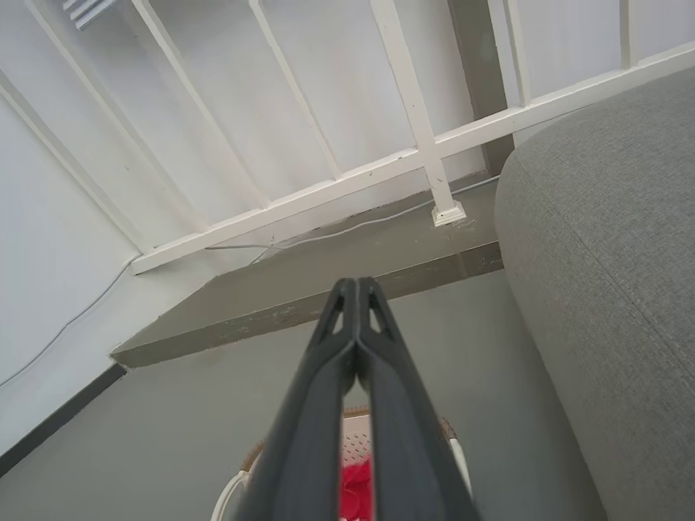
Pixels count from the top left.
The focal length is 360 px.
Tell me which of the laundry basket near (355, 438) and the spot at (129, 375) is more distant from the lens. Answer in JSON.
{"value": "spot at (129, 375)"}
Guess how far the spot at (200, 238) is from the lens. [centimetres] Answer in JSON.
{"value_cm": 91.4}
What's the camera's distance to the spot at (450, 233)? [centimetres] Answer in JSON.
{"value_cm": 78.3}
